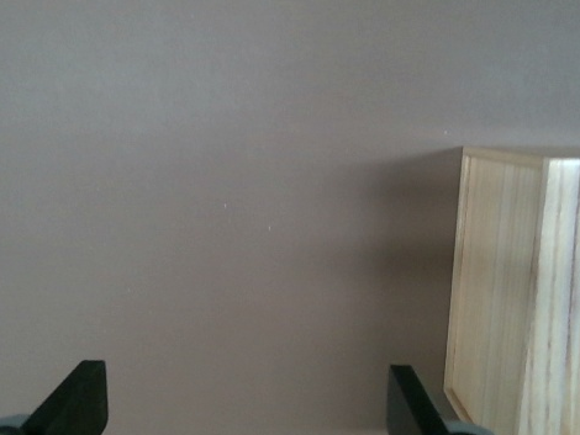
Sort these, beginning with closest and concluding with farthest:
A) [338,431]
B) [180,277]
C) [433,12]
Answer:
1. [433,12]
2. [180,277]
3. [338,431]

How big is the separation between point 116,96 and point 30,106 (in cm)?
11.7

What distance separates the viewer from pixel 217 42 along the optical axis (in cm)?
59.9

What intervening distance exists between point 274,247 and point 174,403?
278mm

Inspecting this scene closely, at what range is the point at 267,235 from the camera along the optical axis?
0.646 meters

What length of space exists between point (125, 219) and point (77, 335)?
0.614ft

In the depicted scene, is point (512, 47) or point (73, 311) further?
point (73, 311)

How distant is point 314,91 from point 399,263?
0.255 meters

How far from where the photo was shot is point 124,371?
684 millimetres

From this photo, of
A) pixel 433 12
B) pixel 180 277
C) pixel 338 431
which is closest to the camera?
pixel 433 12

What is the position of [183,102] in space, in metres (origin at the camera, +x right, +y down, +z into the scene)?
(-0.138, -0.149, 0.613)

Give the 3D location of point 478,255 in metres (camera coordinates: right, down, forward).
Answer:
(0.223, 0.045, 0.572)

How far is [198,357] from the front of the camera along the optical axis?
680 millimetres

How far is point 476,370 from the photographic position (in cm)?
57.5

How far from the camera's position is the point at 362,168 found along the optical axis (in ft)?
2.063

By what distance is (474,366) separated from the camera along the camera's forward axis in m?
0.584

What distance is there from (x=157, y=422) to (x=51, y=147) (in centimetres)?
42.0

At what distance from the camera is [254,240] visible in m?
0.648

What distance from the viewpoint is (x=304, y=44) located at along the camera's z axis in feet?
1.967

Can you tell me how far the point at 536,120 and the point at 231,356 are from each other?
0.517 meters

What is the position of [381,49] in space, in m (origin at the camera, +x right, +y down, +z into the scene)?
(0.115, -0.211, 0.601)

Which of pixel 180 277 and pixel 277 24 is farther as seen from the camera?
pixel 180 277

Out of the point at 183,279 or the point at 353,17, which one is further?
the point at 183,279
